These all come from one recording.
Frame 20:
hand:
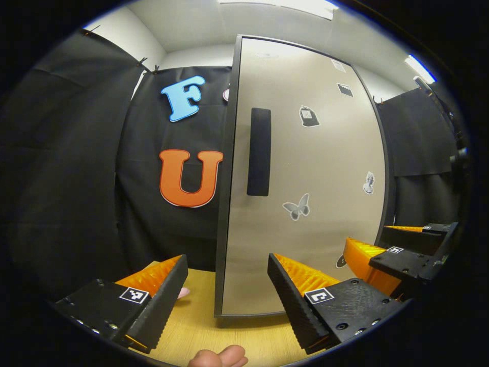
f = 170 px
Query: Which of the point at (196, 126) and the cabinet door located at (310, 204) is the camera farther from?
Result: The point at (196, 126).
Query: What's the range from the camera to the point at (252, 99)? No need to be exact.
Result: About 25 cm.
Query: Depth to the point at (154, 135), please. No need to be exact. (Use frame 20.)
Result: About 68 cm.
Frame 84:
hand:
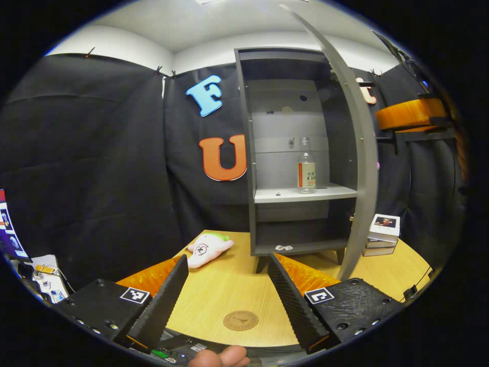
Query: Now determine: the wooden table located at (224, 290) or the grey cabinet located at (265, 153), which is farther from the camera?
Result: The grey cabinet.
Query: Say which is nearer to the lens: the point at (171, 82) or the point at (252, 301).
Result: The point at (252, 301).
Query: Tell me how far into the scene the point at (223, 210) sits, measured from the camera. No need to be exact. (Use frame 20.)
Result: About 24 cm.
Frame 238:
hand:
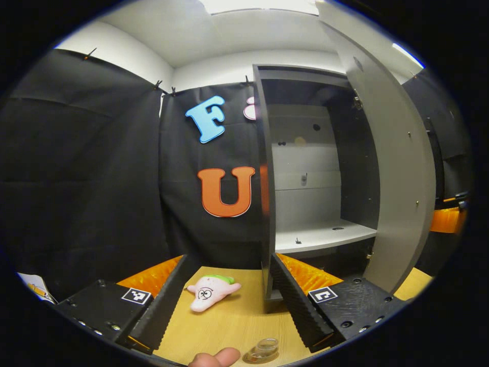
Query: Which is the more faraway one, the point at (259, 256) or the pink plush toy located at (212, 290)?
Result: The point at (259, 256).
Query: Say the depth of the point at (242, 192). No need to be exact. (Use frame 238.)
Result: About 80 cm.
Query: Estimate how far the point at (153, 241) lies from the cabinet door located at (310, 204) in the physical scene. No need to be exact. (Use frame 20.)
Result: About 71 cm.
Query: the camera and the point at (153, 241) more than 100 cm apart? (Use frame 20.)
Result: Nope.
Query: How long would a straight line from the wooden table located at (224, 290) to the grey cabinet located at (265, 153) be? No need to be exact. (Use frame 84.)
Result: About 62 cm.
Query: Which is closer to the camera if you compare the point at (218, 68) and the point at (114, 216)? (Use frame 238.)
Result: The point at (114, 216).
